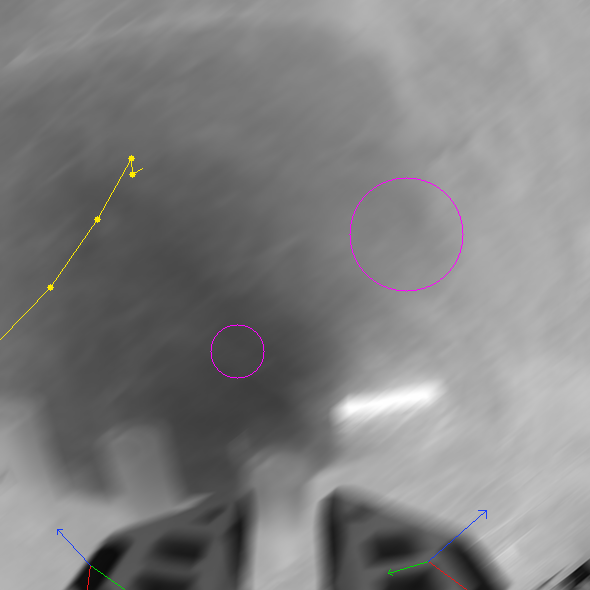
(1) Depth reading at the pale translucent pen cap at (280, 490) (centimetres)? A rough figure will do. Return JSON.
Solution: {"estimate_cm": 9}
